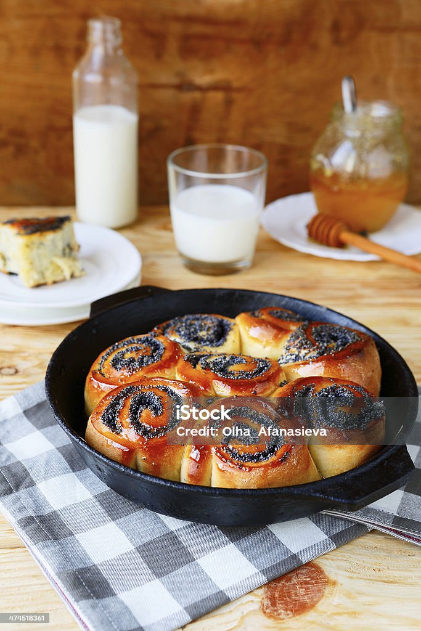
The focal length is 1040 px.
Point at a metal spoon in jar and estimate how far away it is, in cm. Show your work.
Position in the image: (348, 95)
Edges: (347, 75), (349, 113)
Size in pixels = √((349 - 347)² + (113 - 75)²) = 38 px
Real size ≈ 3.8 cm
Depth = focal length · real size / size in pixels = 1040 · 3.8 / 38 = 104.0 cm
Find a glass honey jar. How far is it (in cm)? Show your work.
Position in the image: (360, 165)
Edges: (351, 228), (370, 102)
Size in pixels = √((370 - 351)² + (228 - 102)²) = 127 px
Real size ≈ 12.6 cm
Depth = focal length · real size / size in pixels = 1040 · 12.6 / 127 = 103.2 cm
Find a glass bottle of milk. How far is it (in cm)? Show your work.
Position in the image: (105, 129)
Edges: (103, 17), (110, 227)
Size in pixels = √((110 - 103)² + (227 - 17)²) = 210 px
Real size ≈ 20.8 cm
Depth = focal length · real size / size in pixels = 1040 · 20.8 / 210 = 103.0 cm
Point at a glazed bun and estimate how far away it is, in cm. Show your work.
Position in the image: (248, 452)
Edges: (183, 455), (308, 451)
Size in pixels = √((308 - 183)² + (455 - 451)²) = 125 px
Real size ≈ 7.9 cm
Depth = focal length · real size / size in pixels = 1040 · 7.9 / 125 = 65.7 cm
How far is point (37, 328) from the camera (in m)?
0.88
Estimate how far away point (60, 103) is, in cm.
108.7
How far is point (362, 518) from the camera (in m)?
0.68
